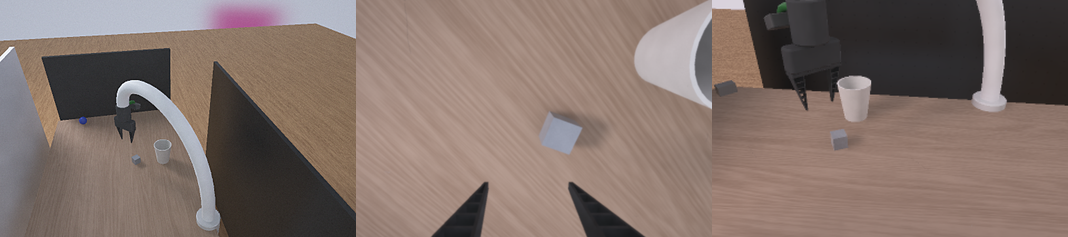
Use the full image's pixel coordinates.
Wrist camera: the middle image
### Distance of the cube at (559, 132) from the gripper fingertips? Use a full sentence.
From the end effector fingertips to the cube at (559, 132) it is 0.092 m.

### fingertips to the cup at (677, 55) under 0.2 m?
yes

